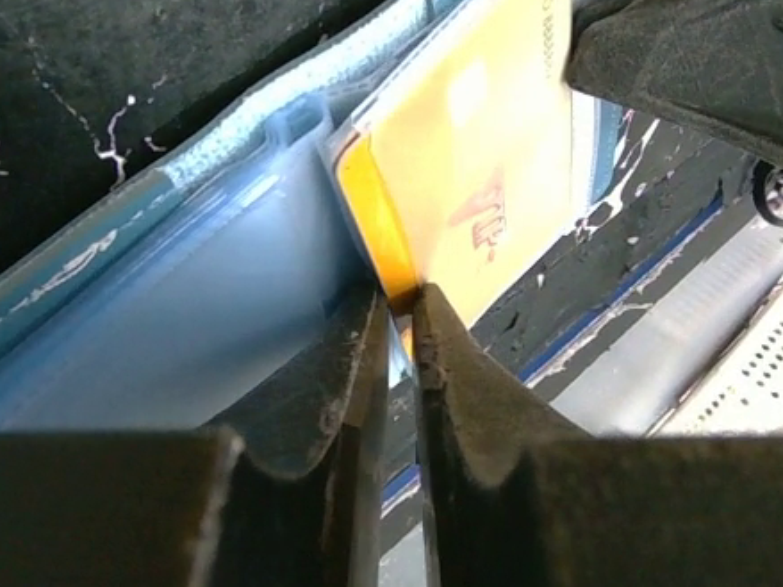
Horizontally, relative to the card holder at <204, 311>, is the orange card at <469, 150> left or right in the picture? Right
Which vertical direction in the image is the card holder at <204, 311> from the orange card at <469, 150>? Answer up or down. Down
